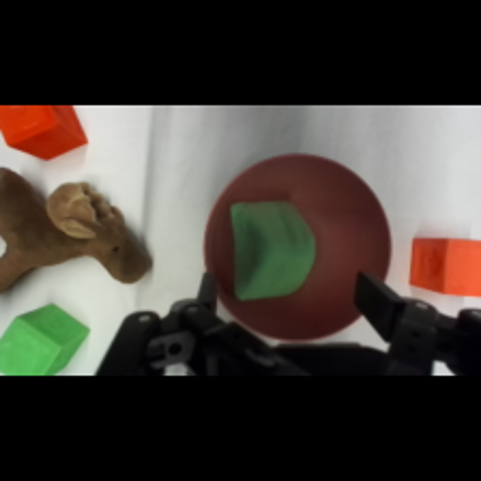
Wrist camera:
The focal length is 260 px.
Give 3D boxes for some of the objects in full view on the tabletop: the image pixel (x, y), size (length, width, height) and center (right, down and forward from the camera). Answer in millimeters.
1. red bowl: [348, 222], [175, 171, 60], [52, 8, 276] mm

